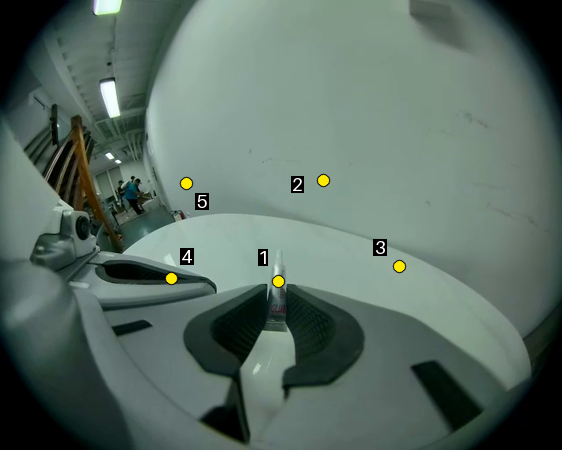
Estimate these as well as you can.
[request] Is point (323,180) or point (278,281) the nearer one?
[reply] From the camera's viewpoint, the closer of point (323,180) and point (278,281) is point (278,281).
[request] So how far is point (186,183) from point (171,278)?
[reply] Straight-line distance, point (186,183) to point (171,278): 1213 mm.
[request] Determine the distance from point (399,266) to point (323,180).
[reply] The segment joining point (399,266) and point (323,180) has a length of 268 mm.
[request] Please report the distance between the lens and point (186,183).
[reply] Point (186,183) sits 989 mm from the camera.
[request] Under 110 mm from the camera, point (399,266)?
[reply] no
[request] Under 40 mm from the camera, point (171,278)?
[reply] no
